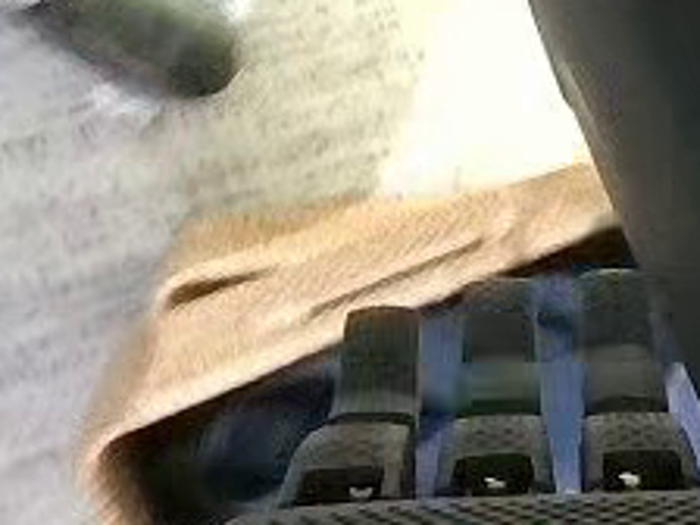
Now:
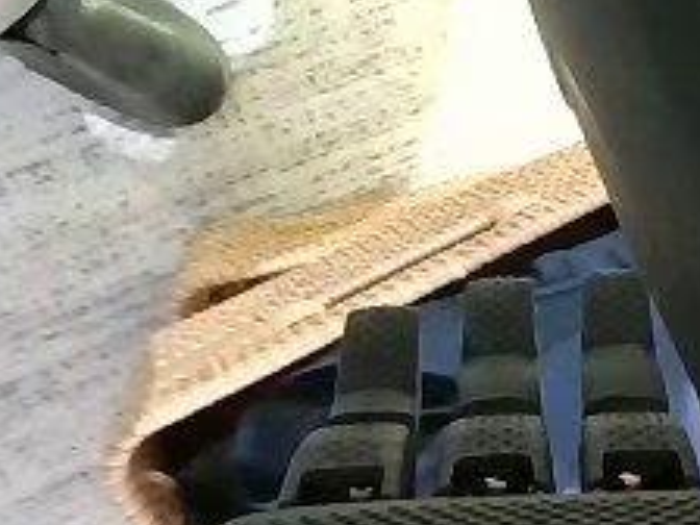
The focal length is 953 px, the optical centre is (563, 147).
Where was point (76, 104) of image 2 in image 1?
[76, 83]
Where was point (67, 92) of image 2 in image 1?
[69, 70]
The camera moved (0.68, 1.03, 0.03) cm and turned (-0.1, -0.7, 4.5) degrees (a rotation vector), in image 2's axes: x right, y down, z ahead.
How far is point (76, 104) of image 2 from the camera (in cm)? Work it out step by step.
In image 1: (76, 83)
Lens distortion: small
Corrected for the turn = (76, 83) rotated by (0.1, 0.7, -4.5) degrees = (87, 119)
Parallax in y = 119 − 104 = 15 px
Pixels from centre = 119 − 147 = -28 px
Depth = (focal length × move down − pixels from centre × move ahead) ÷ parallax = (953 × 1.03 − (-28) × 0.03) ÷ 15 = (981.59 − (-0.84)) ÷ 15 = 982.43 ÷ 15 = 65.5 cm
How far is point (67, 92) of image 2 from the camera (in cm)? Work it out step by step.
In image 1: (69, 70)
Lens distortion: small
Corrected for the turn = (69, 70) rotated by (0.1, 0.7, -4.5) degrees = (79, 107)
Parallax in y = 107 − 92 = 15 px
Pixels from centre = 107 − 147 = -40 px
Depth = (focal length × move down − pixels from centre × move ahead) ÷ parallax = (953 × 1.03 − (-40) × 0.03) ÷ 15 = (981.59 − (-1.2)) ÷ 15 = 982.79 ÷ 15 = 65.5 cm
